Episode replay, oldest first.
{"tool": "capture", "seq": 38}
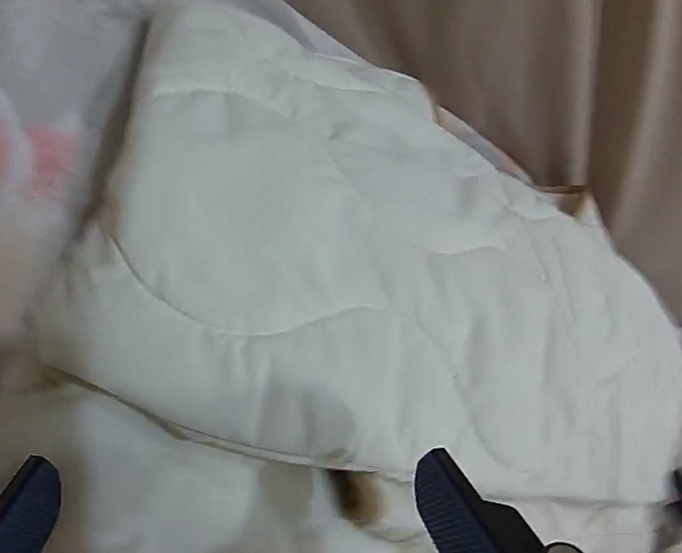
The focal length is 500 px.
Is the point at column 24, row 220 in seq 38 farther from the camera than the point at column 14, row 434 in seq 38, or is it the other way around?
Looks like the point at column 24, row 220 in seq 38.

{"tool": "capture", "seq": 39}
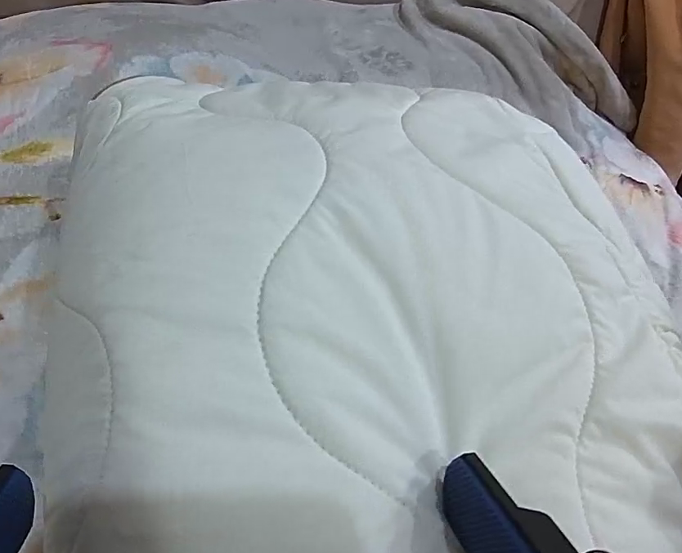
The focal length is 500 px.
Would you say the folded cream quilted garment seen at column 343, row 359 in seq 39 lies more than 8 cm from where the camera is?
yes

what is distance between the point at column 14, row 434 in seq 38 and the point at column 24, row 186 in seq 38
The distance is about 10.5 cm.

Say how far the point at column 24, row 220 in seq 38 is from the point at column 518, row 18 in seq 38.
33.9 cm

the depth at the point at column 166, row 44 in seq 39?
Close to 44.2 cm.

